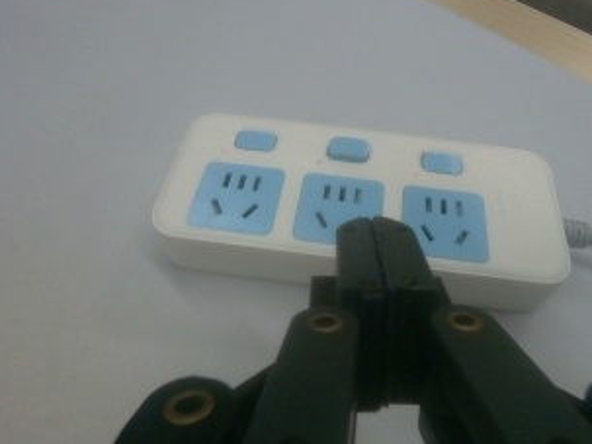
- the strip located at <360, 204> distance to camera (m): 0.173
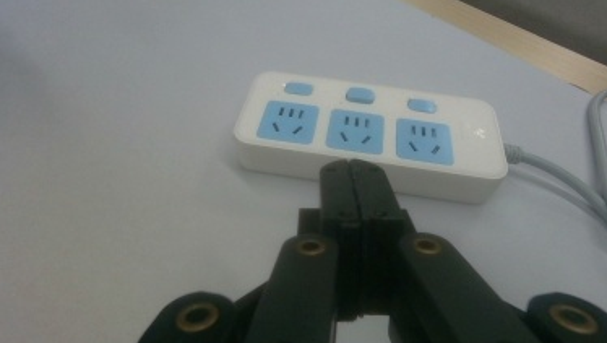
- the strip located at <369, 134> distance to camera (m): 0.216
